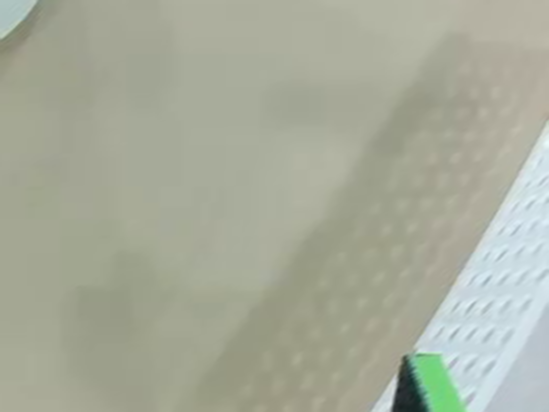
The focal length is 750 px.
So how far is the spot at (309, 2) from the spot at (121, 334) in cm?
Roughly 14.8 cm
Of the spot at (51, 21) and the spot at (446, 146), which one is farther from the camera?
The spot at (446, 146)
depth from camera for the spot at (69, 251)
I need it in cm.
Roughly 25.6 cm
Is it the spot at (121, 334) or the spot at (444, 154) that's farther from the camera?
The spot at (444, 154)
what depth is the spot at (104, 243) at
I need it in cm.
Roughly 26.0 cm
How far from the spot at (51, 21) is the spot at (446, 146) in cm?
Roughly 16.7 cm
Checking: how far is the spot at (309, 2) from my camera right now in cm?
Roughly 29.4 cm
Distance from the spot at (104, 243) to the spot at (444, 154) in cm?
Roughly 14.4 cm
